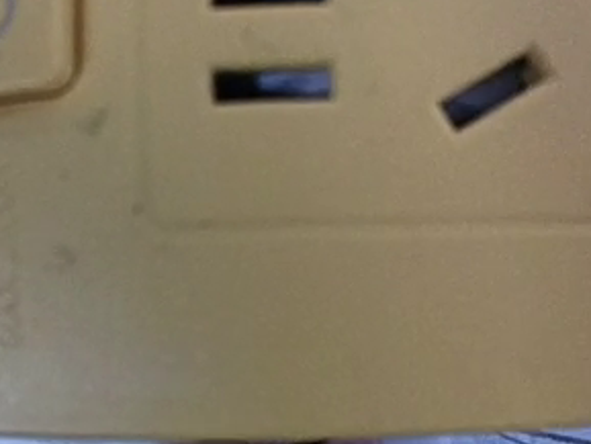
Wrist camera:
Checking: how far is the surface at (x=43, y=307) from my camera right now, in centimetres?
Maybe 4.4 cm.
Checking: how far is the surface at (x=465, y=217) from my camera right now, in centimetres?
Maybe 4.4 cm.
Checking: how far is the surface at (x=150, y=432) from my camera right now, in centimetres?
Maybe 4.4 cm.
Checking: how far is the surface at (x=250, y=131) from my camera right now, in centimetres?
Maybe 4.4 cm.
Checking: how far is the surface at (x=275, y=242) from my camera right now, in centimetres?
Maybe 4.4 cm.
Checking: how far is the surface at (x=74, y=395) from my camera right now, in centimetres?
Maybe 4.4 cm.
